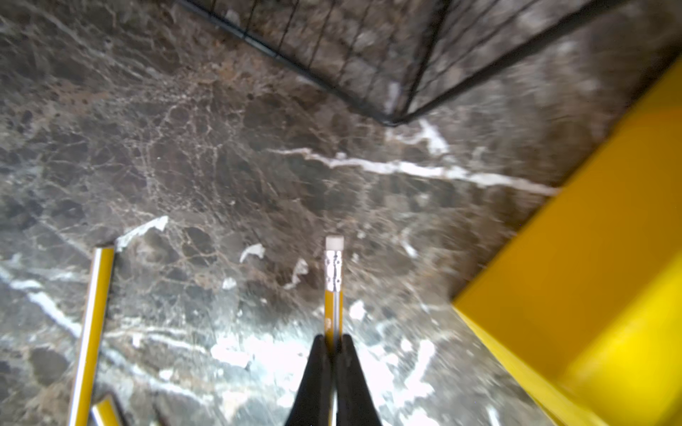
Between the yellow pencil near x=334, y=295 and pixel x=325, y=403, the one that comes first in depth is pixel x=325, y=403.
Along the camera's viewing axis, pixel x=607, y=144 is 13.6cm out.
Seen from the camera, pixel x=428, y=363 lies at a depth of 13.5cm.
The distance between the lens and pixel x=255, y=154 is 11.6cm.
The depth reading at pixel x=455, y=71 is 12.6cm.
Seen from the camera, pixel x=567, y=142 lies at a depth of 13.7cm.
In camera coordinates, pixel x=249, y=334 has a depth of 12.1cm.
